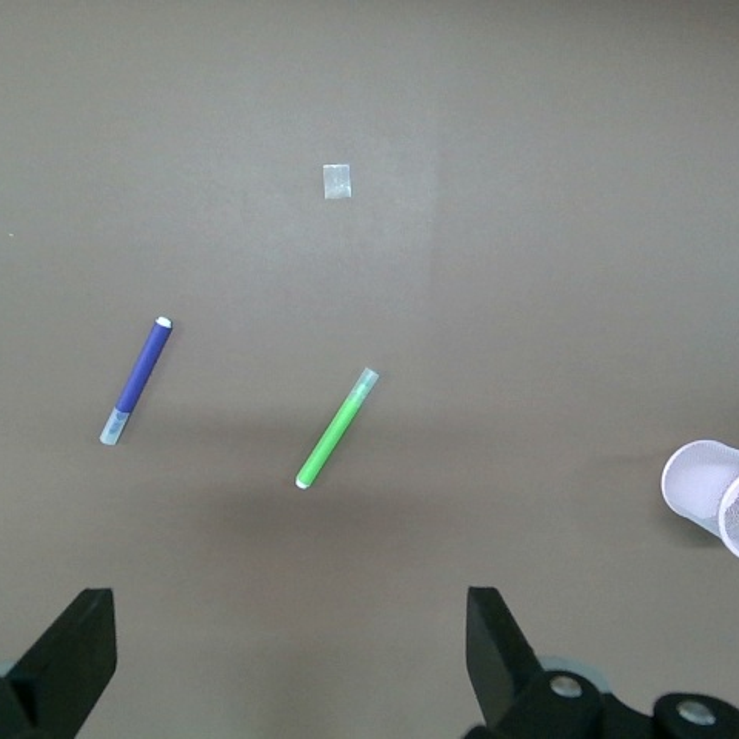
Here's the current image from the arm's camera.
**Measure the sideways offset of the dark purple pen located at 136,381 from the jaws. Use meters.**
0.172 meters to the left

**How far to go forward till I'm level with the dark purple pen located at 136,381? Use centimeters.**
39.9 centimeters

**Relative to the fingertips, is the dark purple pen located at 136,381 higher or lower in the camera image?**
higher

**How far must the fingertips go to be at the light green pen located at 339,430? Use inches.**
15.9 inches

